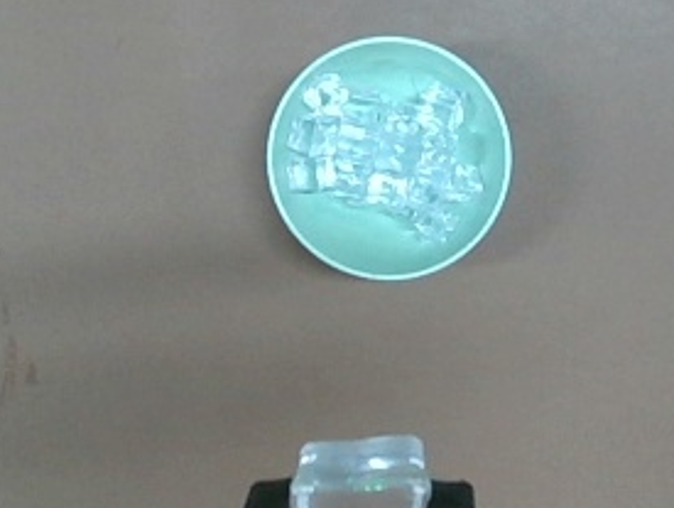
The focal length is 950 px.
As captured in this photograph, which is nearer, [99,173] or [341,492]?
[341,492]

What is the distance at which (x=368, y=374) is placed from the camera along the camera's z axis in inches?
23.52

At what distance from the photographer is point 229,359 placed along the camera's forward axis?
0.60 meters

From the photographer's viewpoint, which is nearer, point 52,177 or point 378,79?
point 378,79

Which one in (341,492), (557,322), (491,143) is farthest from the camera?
(557,322)

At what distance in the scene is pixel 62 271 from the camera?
60.1 cm

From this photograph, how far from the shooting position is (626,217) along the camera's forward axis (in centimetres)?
56.7

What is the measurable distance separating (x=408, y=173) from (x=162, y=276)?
0.17m

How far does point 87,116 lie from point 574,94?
0.965 ft

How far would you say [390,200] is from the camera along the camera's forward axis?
1.817 ft

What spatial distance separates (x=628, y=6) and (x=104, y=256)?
352mm

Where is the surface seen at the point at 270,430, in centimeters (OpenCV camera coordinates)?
(-4.0, 11.0, 60.9)

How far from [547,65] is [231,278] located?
0.761 feet

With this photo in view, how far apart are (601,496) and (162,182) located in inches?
13.28

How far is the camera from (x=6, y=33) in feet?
1.89

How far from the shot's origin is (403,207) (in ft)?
1.82

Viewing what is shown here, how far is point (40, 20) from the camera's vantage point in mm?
574

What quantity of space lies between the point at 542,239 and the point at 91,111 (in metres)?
0.28

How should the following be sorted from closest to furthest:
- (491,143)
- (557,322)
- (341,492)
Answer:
(341,492) < (491,143) < (557,322)

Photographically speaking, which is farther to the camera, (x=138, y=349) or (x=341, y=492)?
(x=138, y=349)

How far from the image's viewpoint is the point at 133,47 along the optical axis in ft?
1.88

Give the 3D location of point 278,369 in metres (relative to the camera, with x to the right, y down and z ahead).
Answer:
(-0.035, 0.071, 0.601)

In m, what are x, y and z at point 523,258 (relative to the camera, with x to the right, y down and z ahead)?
(0.115, 0.003, 0.576)
